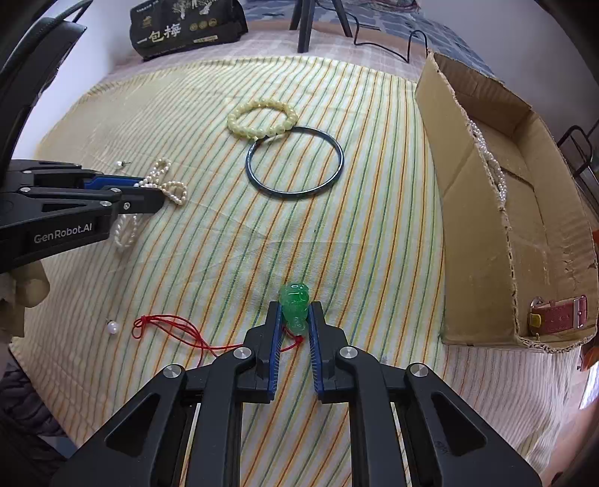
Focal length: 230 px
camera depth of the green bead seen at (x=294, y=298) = 119mm
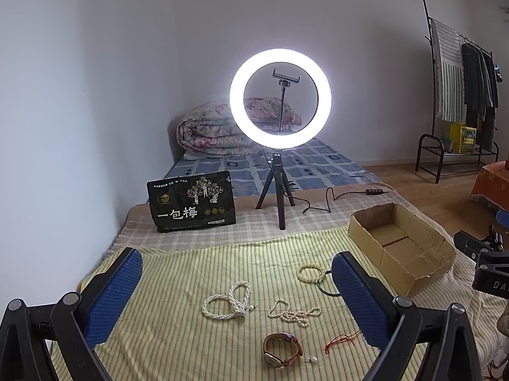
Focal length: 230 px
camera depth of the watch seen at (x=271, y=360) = 264mm
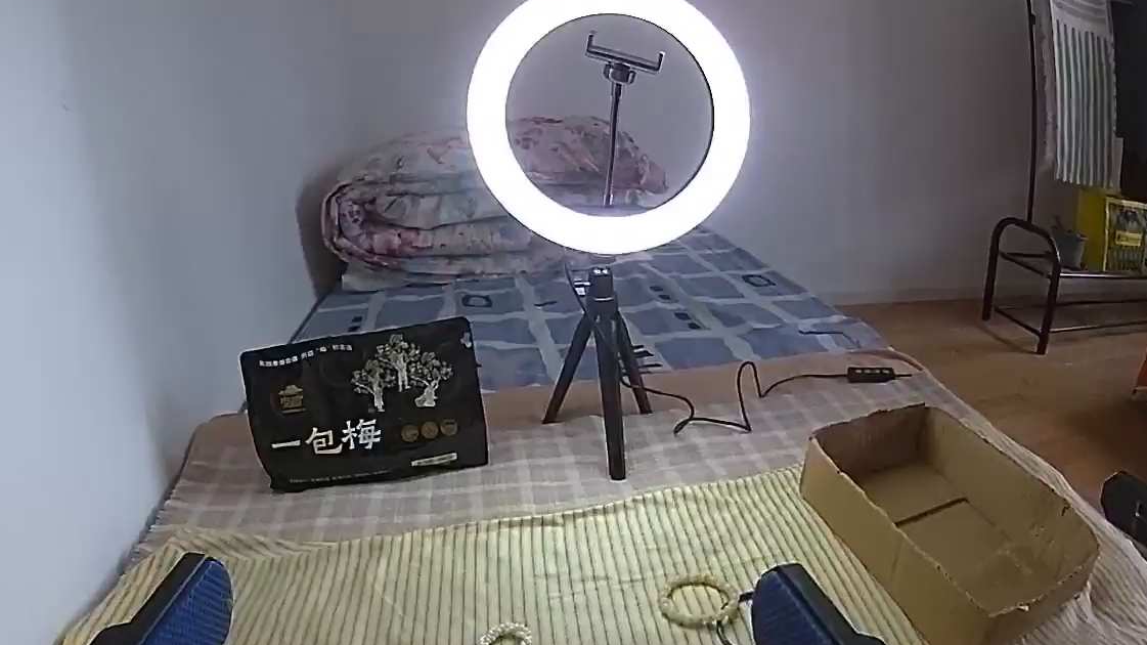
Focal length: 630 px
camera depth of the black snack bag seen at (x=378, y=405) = 624mm
